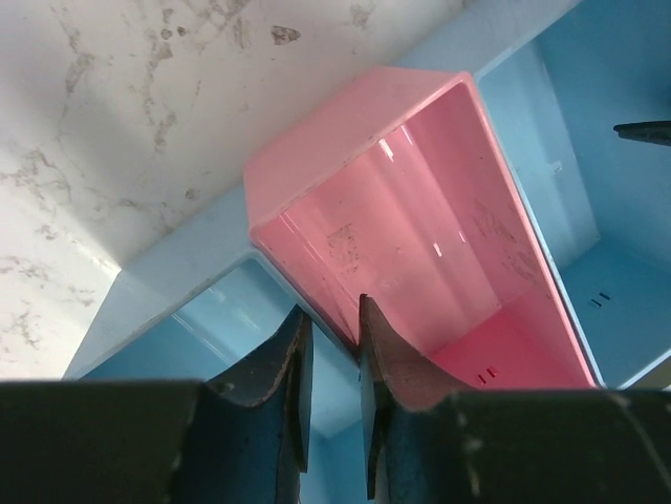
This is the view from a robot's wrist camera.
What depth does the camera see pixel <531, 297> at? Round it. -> Pixel <531, 297> sits about 18cm away.
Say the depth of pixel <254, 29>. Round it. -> Roughly 16cm.
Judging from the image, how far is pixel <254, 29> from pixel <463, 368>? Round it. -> Around 20cm, point to point.
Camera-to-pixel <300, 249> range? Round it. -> I'd say 19cm.
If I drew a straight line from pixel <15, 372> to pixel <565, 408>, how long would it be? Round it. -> ~23cm
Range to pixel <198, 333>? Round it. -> 21cm, roughly.
